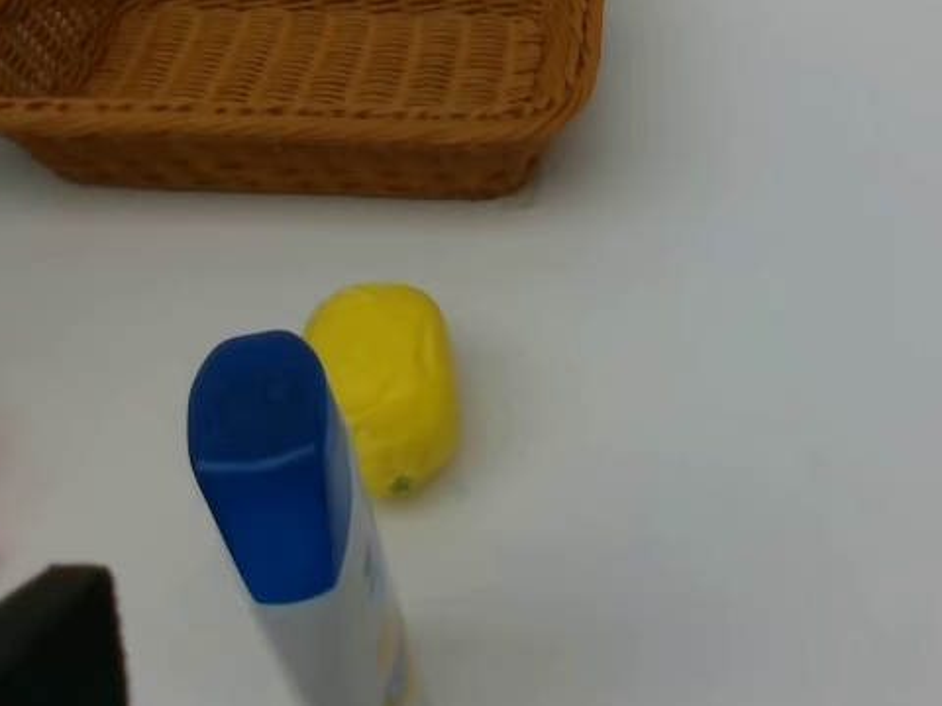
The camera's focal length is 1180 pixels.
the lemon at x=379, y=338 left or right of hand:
Left.
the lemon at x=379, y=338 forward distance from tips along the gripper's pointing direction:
29.2cm.
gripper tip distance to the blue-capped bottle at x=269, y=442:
14.1cm.
